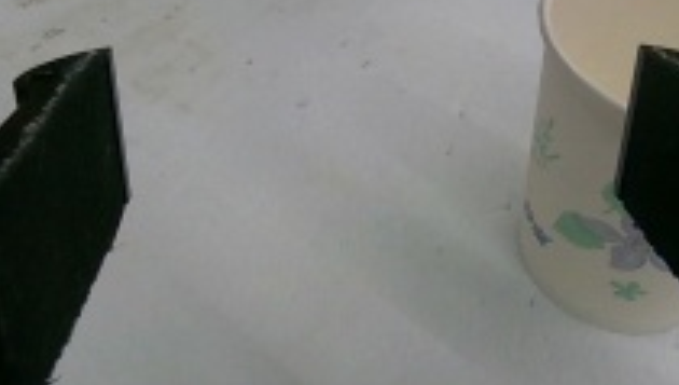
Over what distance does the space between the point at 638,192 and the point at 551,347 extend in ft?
0.30

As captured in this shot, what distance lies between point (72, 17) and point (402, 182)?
15.8 cm

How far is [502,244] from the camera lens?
0.691 feet

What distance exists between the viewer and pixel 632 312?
0.603 feet

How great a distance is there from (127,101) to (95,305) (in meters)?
0.08

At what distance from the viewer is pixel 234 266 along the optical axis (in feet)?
0.67

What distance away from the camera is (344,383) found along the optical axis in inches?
7.20

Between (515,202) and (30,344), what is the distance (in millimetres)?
169

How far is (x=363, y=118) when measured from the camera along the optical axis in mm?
245

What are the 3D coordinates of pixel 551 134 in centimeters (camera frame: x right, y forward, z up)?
(4.9, 16.4, 1.4)

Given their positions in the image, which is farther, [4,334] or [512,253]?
[512,253]

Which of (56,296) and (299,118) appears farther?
(299,118)

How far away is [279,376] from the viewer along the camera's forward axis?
0.18 metres

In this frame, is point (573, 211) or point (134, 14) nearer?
point (573, 211)

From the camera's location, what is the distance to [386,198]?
0.22m

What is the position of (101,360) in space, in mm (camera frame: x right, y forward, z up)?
(-62, 185, -43)

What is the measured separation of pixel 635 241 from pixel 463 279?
0.176 feet

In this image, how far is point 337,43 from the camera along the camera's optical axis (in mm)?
272

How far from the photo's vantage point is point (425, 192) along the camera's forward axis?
0.732 ft

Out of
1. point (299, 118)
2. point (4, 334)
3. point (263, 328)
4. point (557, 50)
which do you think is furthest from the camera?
point (299, 118)

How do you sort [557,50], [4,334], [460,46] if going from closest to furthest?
[4,334] < [557,50] < [460,46]

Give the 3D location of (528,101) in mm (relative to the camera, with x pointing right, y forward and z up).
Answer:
(67, 251, 33)

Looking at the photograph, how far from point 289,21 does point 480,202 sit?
114mm
